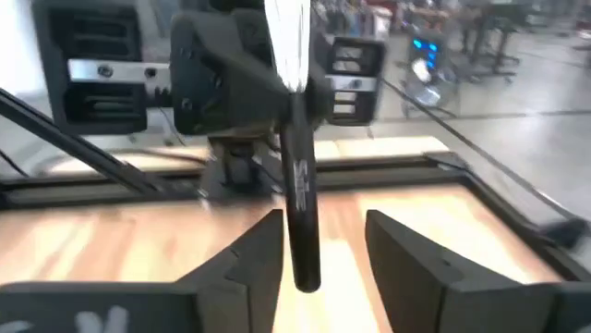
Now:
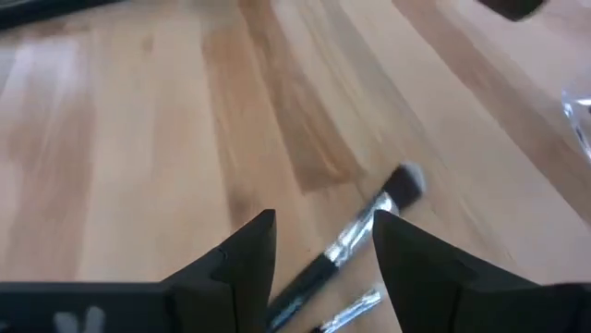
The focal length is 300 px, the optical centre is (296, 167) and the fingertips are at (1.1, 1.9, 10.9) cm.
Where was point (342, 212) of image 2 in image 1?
out of view
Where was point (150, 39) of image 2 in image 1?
[173, 241]
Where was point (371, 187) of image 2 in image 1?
out of view
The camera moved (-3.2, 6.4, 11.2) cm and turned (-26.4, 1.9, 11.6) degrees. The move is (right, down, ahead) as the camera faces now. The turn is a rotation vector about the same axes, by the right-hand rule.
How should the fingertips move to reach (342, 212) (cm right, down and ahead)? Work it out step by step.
Match in image 1: out of view, so can't triangulate
Depth by eye ≈ 16.2 cm
Right of the camera = (x − centre x) × depth ÷ focal length = (342 − 296) × 16.2 ÷ 300 = 2.5 cm
Down from the camera = (y − centre y) × depth ÷ focal length = (212 − 167) × 16.2 ÷ 300 = 2.4 cm
From the fingertips = (right, down, depth) − fingertips = (2.5, 2.4, 16.2) − (1.1, 1.9, 10.9) = (1.4, 0.5, 5.3) cm
If I closed now, would that point be between the fingertips? no
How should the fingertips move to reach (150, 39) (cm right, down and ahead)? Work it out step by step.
Match in image 1: (173, 241)
Lens distortion: small
Corrected for the turn = (173, 241) rotated by (26.4, -1.9, -11.6) degrees = (168, 126)
Shift in y = 126 − 39 = 87 px
Pixels from centre = 126 − 167 = -41 px
Depth = (focal length × move down − pixels from centre × move ahead) ÷ shift = (300 × 6.4 − (-41) × 11.2) ÷ 87 = (1920 − (-459.2)) ÷ 87 = 2379.2 ÷ 87 = 27.3 cm
Right of the camera = (x − centre x) × depth ÷ focal length = (150 − 296) × 27.3 ÷ 300 = -13.3 cm
Down from the camera = (y − centre y) × depth ÷ focal length = (39 − 167) × 27.3 ÷ 300 = -11.6 cm
From the fingertips = (right, down, depth) − fingertips = (-13.3, -11.6, 27.3) − (1.1, 1.9, 10.9) = (-14.4, -13.5, 16.4) cm
If I closed now, would that point be between the fingertips? no
